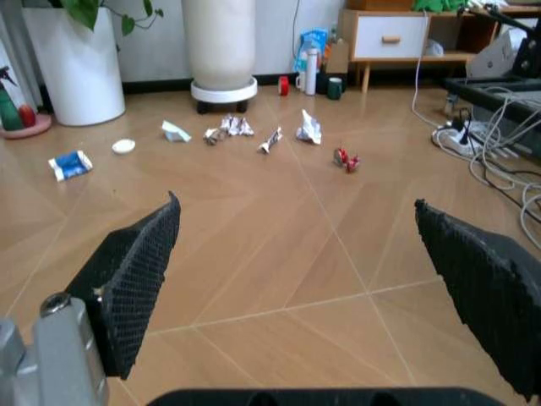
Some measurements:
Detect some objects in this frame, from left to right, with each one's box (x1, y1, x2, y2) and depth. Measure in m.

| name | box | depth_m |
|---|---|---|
| white plant pot | [23, 8, 125, 126] | 1.332 |
| blue and white wrapper | [48, 151, 92, 182] | 1.043 |
| white round lid | [112, 139, 135, 155] | 1.204 |
| crumpled white paper | [162, 121, 191, 142] | 1.279 |
| white plant pot | [183, 0, 255, 91] | 1.381 |
| crumpled white paper | [258, 127, 282, 154] | 1.174 |
| blue plastic bag | [293, 29, 328, 72] | 1.854 |
| crumpled white paper | [296, 109, 322, 145] | 1.255 |
| white thermos bottle | [305, 48, 319, 96] | 1.746 |
| dark green cup | [327, 77, 342, 100] | 1.713 |
| wooden cabinet | [338, 7, 541, 92] | 1.716 |
| white power strip | [432, 127, 482, 158] | 1.223 |

